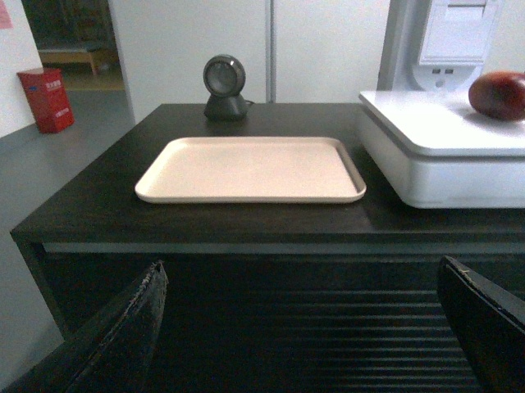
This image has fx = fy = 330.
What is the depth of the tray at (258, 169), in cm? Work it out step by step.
True size ≈ 29.9 cm
Endpoints: (148, 169), (356, 169)
Apparent size = 356 - 148 = 208 px
Distance from the camera = focal length · true size / apparent size = 330 · 29.9 / 208 = 47.4 cm
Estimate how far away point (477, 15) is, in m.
0.557
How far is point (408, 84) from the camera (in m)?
0.645
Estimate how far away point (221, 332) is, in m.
0.425
